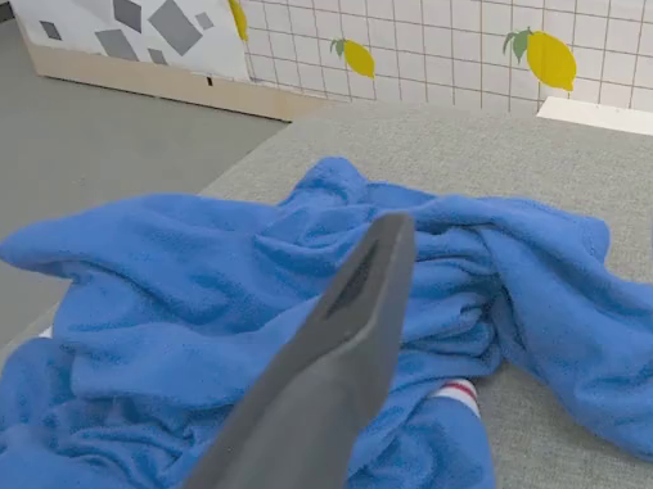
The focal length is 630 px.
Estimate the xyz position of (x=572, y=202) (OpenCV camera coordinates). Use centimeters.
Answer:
(14.4, -2.5, 35.5)

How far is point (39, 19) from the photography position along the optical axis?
1.43m

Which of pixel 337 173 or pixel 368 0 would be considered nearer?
pixel 337 173

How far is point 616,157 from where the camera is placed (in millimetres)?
397

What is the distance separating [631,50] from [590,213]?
627 millimetres

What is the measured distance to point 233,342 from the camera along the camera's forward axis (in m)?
0.24

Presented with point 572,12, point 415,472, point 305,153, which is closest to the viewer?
point 415,472

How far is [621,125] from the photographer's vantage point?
0.86 metres

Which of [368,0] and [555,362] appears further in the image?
[368,0]

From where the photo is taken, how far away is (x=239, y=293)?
27.8cm

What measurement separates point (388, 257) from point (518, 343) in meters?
0.17

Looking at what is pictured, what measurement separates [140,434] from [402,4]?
882 millimetres

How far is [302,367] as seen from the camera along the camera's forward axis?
0.08m

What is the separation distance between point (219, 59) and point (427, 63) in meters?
0.42

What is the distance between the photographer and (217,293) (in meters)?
0.28

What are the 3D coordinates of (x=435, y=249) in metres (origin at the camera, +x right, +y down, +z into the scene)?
(0.041, 0.002, 0.242)

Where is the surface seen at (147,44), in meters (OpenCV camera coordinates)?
(-0.338, -0.391, 1.318)

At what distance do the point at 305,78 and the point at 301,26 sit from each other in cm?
10.1

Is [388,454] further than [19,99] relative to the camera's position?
No

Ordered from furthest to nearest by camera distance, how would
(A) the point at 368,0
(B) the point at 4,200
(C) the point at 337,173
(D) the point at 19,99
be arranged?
(D) the point at 19,99, (B) the point at 4,200, (A) the point at 368,0, (C) the point at 337,173

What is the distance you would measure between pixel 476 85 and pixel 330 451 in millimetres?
997

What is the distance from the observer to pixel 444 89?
103.7cm

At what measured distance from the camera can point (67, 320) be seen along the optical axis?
0.28m
